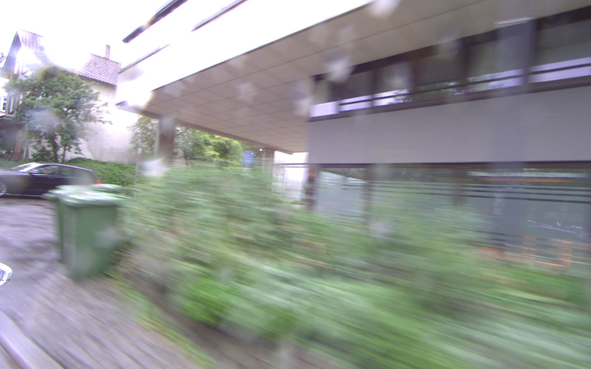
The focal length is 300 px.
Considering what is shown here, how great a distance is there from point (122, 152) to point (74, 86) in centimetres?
759

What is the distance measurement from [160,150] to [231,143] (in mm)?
11803

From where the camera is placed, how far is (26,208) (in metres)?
8.93

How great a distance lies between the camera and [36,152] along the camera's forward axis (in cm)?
2204

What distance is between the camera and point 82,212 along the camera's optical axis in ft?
12.3

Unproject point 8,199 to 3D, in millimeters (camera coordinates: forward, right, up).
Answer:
(10556, -10036, -217)

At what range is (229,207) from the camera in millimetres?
4118

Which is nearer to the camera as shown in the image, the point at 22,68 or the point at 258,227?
the point at 258,227

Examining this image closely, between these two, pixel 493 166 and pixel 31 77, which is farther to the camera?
pixel 31 77

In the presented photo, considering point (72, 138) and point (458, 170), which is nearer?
point (458, 170)

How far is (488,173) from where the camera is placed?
27.9 feet

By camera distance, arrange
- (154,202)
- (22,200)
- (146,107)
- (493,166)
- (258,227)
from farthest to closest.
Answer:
1. (146,107)
2. (22,200)
3. (493,166)
4. (154,202)
5. (258,227)

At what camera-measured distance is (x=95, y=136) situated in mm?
24585

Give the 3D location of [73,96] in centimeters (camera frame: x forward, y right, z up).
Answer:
(1929, -1416, 589)

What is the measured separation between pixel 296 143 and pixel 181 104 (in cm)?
992

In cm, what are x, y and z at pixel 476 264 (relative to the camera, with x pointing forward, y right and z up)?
(428, 253, -97)

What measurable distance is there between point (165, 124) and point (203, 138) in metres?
10.5

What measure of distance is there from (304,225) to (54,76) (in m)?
24.0

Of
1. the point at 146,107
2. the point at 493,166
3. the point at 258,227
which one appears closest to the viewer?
the point at 258,227

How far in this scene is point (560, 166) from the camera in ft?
20.5

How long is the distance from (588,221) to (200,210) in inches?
287

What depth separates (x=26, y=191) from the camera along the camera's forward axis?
36.2ft

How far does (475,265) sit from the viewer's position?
13.6ft
